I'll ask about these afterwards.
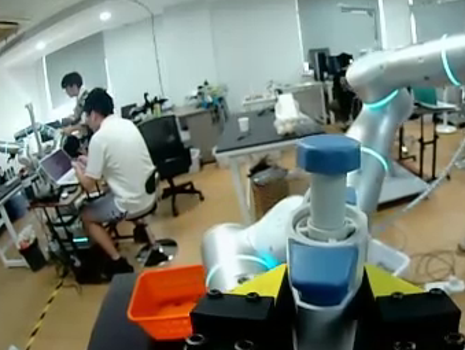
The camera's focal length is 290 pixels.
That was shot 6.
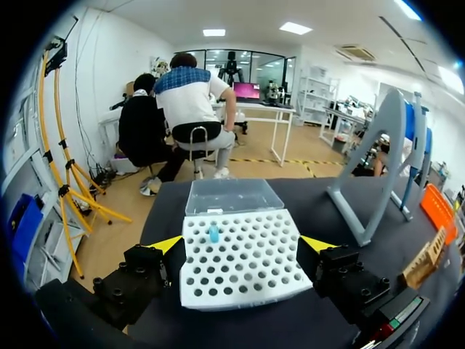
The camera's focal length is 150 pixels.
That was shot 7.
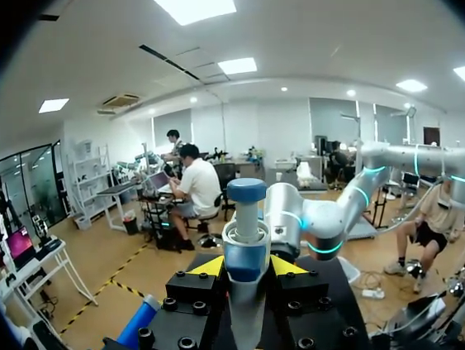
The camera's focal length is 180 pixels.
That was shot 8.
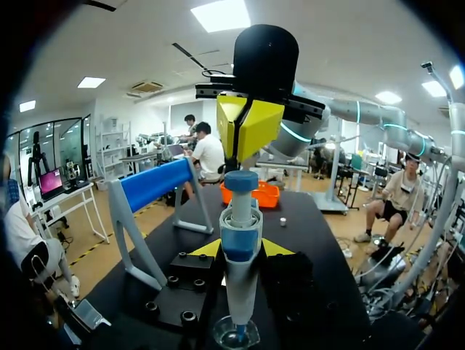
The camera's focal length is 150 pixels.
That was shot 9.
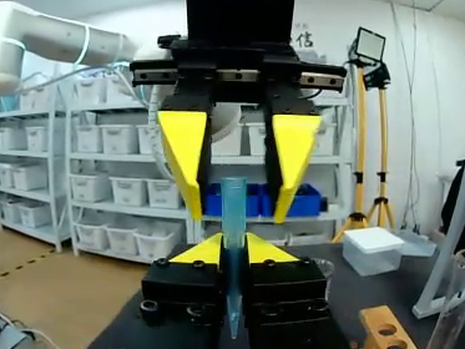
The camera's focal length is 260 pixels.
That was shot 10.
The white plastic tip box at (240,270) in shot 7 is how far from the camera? Around 0.13 meters
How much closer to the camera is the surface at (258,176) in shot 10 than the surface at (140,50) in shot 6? 2.46 meters
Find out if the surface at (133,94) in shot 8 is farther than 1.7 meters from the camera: Yes
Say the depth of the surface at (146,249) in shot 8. Around 2.10 meters
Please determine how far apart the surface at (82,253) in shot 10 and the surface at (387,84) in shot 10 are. Around 3.02 meters
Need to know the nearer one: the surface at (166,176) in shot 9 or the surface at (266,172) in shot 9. The surface at (166,176) in shot 9
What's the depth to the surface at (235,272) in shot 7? Around 0.12 meters
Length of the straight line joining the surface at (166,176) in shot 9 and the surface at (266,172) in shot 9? Around 1.78 meters
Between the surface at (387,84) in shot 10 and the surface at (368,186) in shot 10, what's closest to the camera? The surface at (387,84) in shot 10
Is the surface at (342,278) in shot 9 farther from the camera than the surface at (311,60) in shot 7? No
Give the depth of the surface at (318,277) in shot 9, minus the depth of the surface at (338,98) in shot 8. -3.93 meters
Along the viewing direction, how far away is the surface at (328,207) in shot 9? Around 2.18 meters
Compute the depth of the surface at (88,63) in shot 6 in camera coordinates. Around 4.93 meters
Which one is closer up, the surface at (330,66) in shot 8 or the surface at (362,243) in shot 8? The surface at (362,243) in shot 8
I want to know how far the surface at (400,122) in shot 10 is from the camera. Around 2.16 meters
